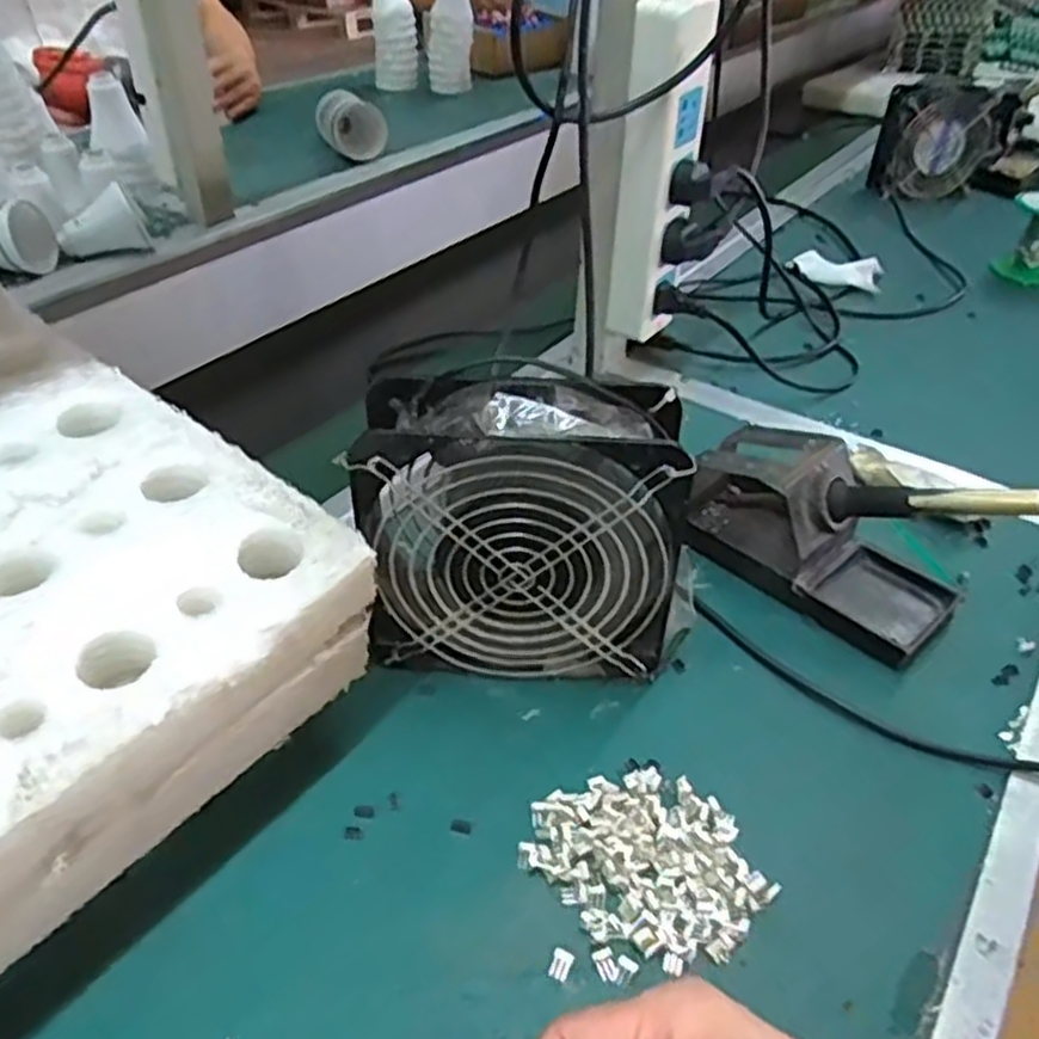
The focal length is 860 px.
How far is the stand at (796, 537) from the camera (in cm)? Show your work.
Endpoints: (696, 459), (954, 613)
Real size ≈ 17.3 cm
Apparent size = sqrt((954 - 696)^2 + (613 - 459)^2) = 300 px
Distance from the camera = focal length * real size / apparent size = 860 * 17.3 / 300 = 49.6 cm
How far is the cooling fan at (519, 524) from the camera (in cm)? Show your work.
Endpoints: (344, 464), (695, 464)
Real size ≈ 17.2 cm
Apparent size = 695 - 344 = 351 px
Distance from the camera = focal length * real size / apparent size = 860 * 17.2 / 351 = 42.1 cm
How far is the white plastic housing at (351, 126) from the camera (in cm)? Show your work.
Endpoints: (316, 108), (386, 144)
Real size ≈ 10.2 cm
Apparent size = sqrt((386 - 316)^2 + (144 - 108)^2) = 79 px
Distance from the camera = focal length * real size / apparent size = 860 * 10.2 / 79 = 111.0 cm
